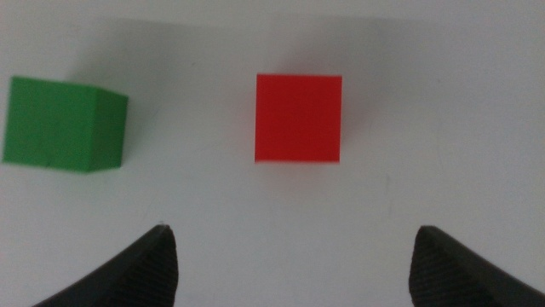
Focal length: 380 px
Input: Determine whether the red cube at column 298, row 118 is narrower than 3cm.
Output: no
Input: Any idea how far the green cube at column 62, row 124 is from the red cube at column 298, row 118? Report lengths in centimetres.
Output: 13.5cm
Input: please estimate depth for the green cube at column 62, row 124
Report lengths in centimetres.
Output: 22.2cm
